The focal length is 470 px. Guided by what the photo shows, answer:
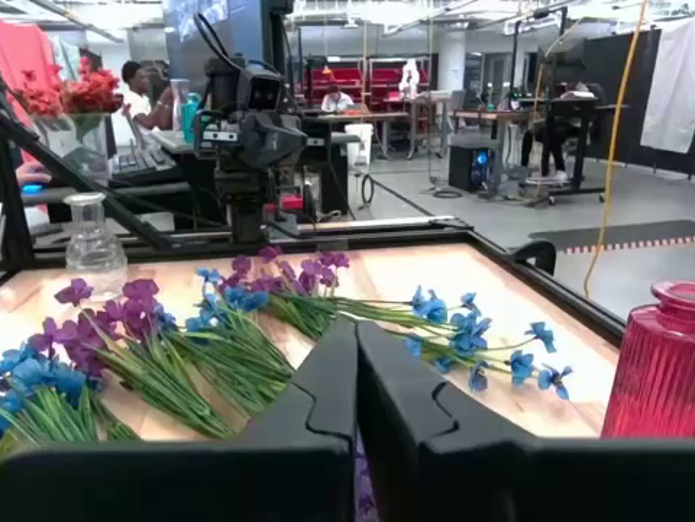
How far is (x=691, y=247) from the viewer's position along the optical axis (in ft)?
12.511

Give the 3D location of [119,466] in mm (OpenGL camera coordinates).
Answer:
(-17, -15, -33)

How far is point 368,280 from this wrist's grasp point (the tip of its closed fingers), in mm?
551

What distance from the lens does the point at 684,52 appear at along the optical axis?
17.940 ft

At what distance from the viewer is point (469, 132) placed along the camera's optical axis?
5674 millimetres

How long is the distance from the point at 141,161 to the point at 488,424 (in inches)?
48.18

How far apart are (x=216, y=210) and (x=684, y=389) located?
3.105 ft

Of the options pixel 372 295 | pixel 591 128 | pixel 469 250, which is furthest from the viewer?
pixel 591 128

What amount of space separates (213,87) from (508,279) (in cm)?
47.7

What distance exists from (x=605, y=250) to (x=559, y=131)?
2024 millimetres

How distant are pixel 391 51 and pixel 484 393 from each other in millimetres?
5417

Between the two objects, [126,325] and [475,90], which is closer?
[126,325]

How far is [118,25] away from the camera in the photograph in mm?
4360

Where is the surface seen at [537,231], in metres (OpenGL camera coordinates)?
(1.606, 0.251, -4.120)

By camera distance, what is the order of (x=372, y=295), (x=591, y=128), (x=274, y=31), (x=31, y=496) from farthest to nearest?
(x=591, y=128)
(x=274, y=31)
(x=372, y=295)
(x=31, y=496)

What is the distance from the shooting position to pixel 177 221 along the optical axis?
1061mm

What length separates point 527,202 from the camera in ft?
16.644

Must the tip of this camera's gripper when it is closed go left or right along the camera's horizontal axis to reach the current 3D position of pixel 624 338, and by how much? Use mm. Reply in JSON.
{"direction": "right", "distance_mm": 166}

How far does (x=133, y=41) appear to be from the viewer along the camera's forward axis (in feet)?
14.602

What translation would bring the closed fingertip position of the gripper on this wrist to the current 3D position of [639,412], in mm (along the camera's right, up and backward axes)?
(170, -70, -179)

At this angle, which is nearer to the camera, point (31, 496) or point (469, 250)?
point (31, 496)

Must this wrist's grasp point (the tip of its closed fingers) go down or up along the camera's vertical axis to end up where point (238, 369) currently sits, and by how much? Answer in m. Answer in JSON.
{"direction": "down", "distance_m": 0.077}

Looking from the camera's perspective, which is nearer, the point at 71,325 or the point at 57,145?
the point at 71,325

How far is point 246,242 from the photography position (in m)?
0.750

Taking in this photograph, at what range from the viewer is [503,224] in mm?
4385

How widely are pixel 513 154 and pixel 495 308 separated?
5534mm

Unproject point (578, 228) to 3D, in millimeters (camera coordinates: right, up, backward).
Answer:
(1980, 280, -4203)
